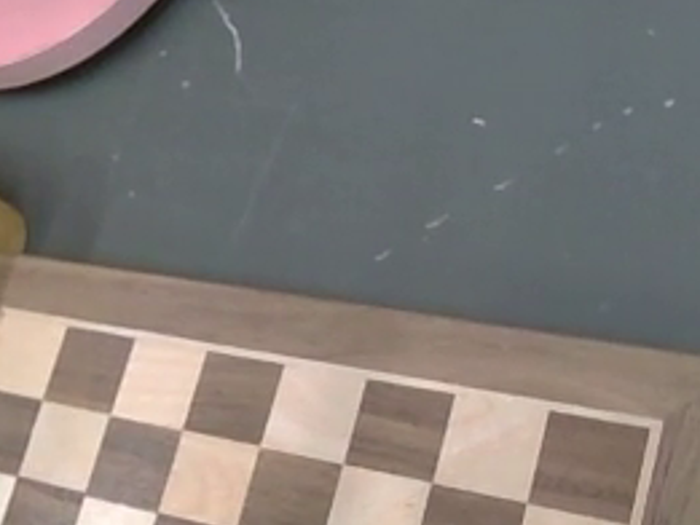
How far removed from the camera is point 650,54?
1.286 ft

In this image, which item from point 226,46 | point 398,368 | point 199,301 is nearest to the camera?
point 398,368

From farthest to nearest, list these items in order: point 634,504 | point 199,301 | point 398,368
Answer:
1. point 199,301
2. point 398,368
3. point 634,504

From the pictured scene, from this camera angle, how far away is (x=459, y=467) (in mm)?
326

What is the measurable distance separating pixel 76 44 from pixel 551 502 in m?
0.28

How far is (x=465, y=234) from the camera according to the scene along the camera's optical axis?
386mm

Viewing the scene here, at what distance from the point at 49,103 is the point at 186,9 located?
73mm

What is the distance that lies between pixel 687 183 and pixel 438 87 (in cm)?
10.3

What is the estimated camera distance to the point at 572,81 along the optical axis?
398 millimetres

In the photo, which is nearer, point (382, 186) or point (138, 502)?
point (138, 502)

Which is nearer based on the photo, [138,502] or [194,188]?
[138,502]

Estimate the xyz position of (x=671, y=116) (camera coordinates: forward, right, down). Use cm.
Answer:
(38.0, 11.2, -5.0)

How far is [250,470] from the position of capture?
1.140 feet

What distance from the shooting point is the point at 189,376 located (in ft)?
1.22

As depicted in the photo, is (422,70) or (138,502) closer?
(138,502)

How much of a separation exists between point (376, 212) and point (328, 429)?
3.71 inches

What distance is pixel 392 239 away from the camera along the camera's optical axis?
0.40 metres

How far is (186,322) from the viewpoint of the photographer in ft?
1.25

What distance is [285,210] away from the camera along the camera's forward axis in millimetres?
415

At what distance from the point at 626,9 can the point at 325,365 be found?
174 millimetres

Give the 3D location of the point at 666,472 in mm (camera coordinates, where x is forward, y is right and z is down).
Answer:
(305, 93, 62)

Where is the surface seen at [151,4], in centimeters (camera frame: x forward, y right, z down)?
(46.2, -8.4, -10.8)

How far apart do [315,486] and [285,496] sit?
1.1cm
